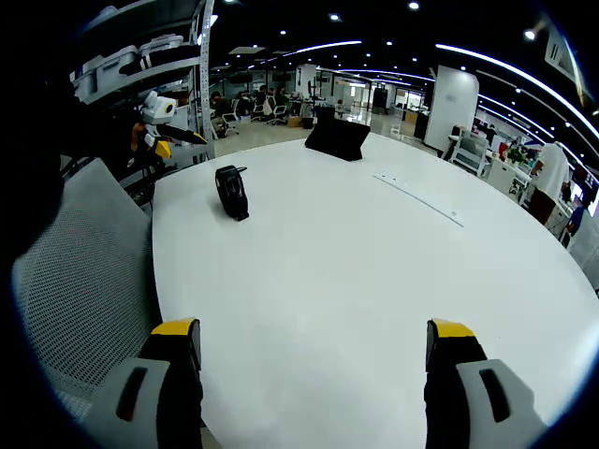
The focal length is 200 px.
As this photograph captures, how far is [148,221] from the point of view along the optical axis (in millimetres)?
354

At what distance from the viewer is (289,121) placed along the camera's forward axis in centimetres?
426.9

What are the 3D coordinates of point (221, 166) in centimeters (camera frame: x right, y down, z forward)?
(-27.6, -20.4, 58.2)

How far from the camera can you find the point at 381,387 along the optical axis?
0.150 m

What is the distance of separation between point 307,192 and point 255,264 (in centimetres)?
23.1

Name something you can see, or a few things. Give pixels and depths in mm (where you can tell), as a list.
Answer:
- tape measure (232, 191): 346 mm
- mesh office chair (76, 280)

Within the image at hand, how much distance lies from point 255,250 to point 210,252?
7.8cm

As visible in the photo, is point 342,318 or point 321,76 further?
point 321,76

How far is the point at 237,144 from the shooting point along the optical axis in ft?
10.806

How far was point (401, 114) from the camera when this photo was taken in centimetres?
486.5

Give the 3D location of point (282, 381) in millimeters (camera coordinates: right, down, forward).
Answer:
(-25, 155, 159)

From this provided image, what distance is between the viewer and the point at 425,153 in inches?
33.82

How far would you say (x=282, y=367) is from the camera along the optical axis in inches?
6.76

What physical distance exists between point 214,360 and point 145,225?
339mm

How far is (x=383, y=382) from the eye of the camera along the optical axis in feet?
0.508

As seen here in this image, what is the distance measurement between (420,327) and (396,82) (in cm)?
701.5

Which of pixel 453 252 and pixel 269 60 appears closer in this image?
pixel 453 252

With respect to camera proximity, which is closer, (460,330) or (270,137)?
(460,330)
